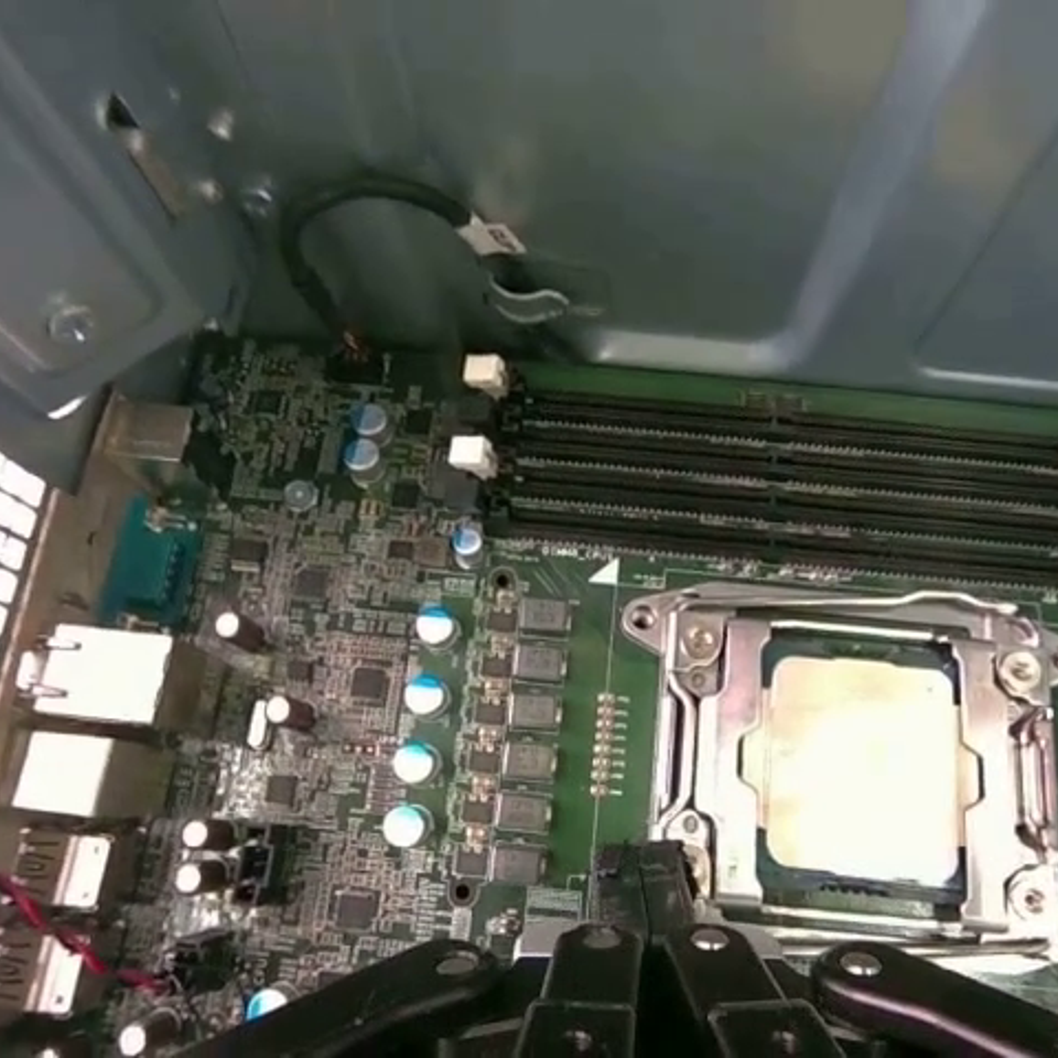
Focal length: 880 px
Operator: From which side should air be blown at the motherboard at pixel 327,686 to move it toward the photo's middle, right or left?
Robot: left
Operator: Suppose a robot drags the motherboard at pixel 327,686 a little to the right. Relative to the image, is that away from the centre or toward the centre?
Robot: toward the centre
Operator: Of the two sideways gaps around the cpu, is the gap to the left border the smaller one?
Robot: no
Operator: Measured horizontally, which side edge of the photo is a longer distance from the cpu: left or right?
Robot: left
